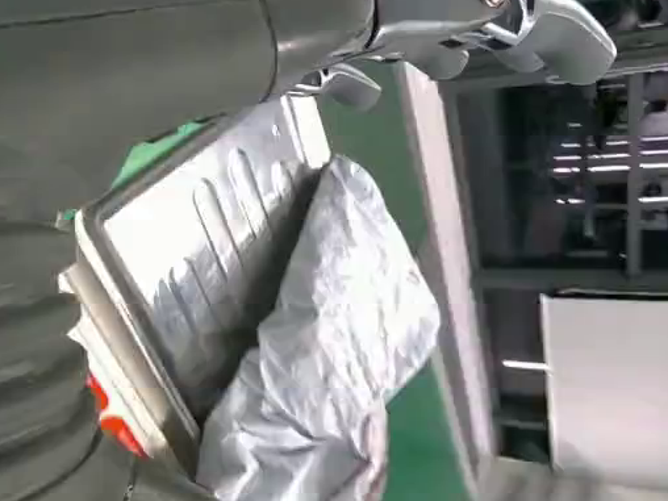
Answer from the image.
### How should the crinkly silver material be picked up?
Gently, to avoid tearing it.

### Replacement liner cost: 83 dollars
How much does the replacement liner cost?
The replacement liner costs 83 dollars.

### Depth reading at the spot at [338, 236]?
That's 40.2 cm.

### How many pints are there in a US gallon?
Eight pints

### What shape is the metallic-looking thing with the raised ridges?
It looks roughly rectangular, with long rounded ridges on its surface.

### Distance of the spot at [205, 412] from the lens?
34.6 cm, roughly.

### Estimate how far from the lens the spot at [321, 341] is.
Close to 34.9 cm.

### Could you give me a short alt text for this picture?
A tilted robot's-eye view shows crumpled silver material beside a ridged, shiny container on a green surface.

